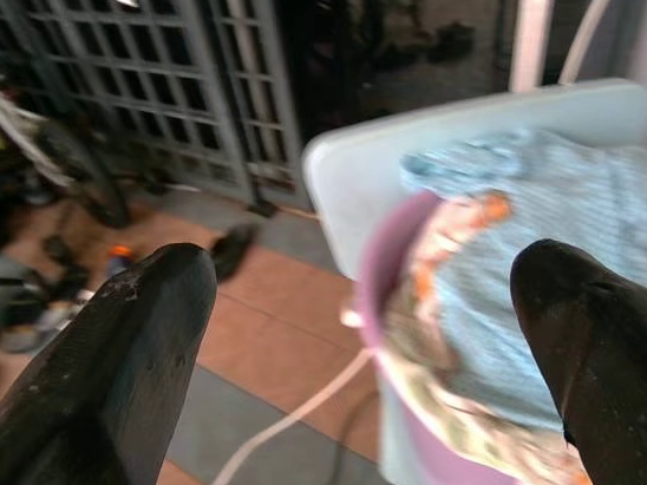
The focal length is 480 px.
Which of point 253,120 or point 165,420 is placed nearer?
point 165,420

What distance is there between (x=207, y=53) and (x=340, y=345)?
76.7 cm

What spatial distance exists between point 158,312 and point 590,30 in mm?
553

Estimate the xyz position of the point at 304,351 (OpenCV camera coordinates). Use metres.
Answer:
(-0.043, 0.241, 1.067)

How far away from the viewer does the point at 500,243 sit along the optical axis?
384 mm

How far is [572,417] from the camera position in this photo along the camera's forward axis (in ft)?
0.264

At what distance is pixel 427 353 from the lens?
1.217ft

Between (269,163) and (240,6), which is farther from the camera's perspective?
(269,163)

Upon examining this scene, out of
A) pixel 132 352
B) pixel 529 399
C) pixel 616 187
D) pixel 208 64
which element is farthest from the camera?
pixel 208 64

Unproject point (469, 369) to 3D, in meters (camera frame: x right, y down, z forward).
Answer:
(0.104, 0.091, 0.338)

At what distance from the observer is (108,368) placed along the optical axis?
6.1 cm

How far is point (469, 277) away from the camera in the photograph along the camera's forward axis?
1.242 feet

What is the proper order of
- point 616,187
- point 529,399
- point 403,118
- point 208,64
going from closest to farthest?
point 529,399 → point 616,187 → point 403,118 → point 208,64

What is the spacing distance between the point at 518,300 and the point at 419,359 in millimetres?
270

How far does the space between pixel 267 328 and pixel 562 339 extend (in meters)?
1.074

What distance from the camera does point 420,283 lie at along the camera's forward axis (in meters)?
0.409

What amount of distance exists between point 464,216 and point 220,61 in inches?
37.97

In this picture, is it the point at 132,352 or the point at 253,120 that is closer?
the point at 132,352

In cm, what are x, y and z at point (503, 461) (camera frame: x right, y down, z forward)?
(10.9, 13.3, 28.5)

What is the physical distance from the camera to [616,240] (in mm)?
362

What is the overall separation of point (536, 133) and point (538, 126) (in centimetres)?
1.5

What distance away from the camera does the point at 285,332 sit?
1.110 meters

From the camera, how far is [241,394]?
40.17 inches
